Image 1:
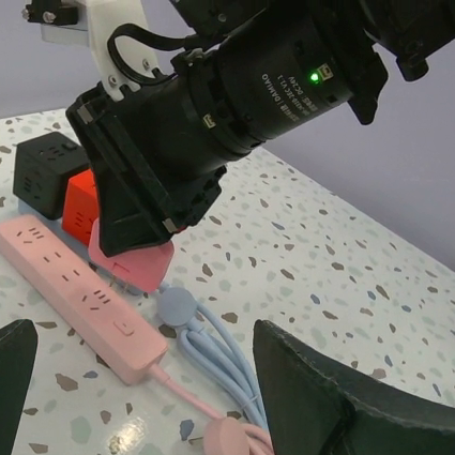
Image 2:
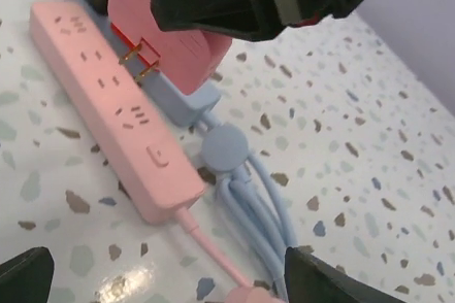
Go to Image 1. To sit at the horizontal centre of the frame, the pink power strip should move right.
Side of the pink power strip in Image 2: left.
